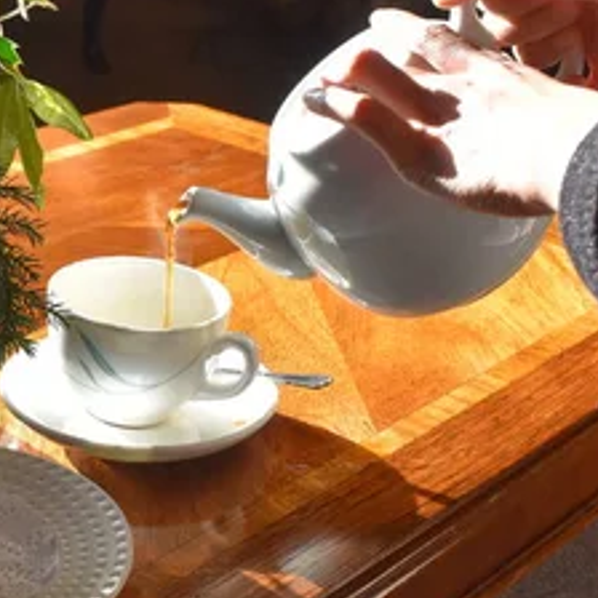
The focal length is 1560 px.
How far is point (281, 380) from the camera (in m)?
1.027
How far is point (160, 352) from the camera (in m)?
0.944
